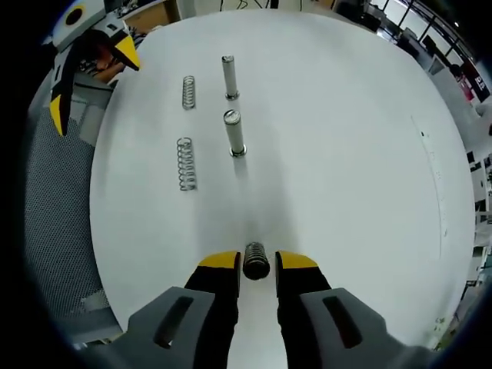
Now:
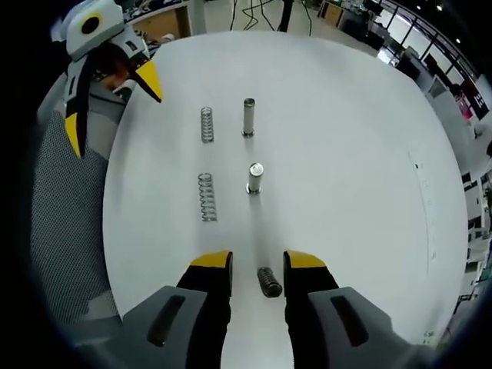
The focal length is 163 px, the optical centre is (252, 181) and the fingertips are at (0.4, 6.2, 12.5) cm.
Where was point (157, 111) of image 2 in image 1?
[142, 89]
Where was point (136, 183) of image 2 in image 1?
[120, 160]
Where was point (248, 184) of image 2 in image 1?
[231, 147]
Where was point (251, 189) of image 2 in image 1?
[235, 151]
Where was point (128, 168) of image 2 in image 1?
[115, 147]
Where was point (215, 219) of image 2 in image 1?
[195, 187]
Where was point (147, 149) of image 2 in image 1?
[133, 126]
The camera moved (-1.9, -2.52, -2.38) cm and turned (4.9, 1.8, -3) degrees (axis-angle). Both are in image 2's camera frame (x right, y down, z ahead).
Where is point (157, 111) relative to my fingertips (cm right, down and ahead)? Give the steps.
Same point in image 1: (142, 89)
Lens distortion: too large to triangulate
Estimated depth ≈ 21.7 cm
Right of the camera ≈ -15.5 cm
Down from the camera ≈ -11.5 cm
From the fingertips = (right, down, depth) − fingertips = (-15.5, -11.5, 21.7) − (0.4, 6.2, 12.5) = (-15.9, -17.7, 9.2) cm
Between the fingers? no
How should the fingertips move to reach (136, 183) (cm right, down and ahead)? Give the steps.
Same point in image 1: (120, 160)
Lens distortion: too large to triangulate
Estimated depth ≈ 17.8 cm
Right of the camera ≈ -15.5 cm
Down from the camera ≈ 0.2 cm
From the fingertips = (right, down, depth) − fingertips = (-15.5, 0.2, 17.8) − (0.4, 6.2, 12.5) = (-15.9, -6.0, 5.3) cm
Between the fingers? no
